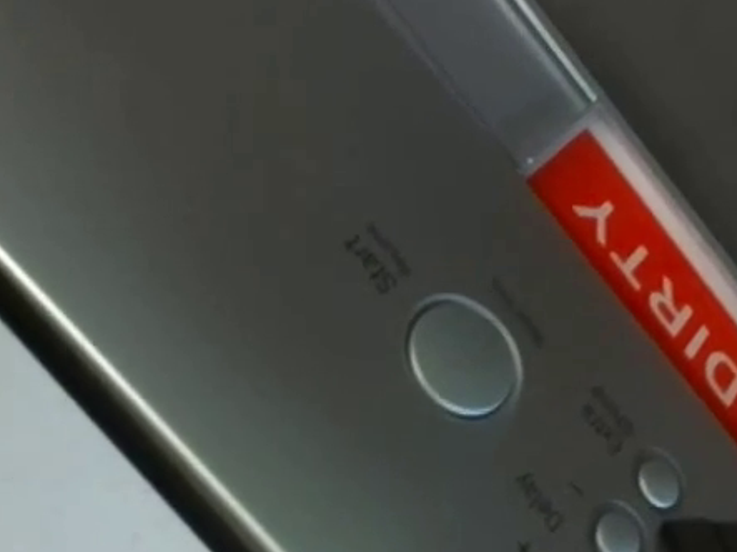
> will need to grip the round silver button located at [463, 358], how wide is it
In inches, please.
0.9 in.
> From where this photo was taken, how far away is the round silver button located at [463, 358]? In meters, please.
0.205 m.
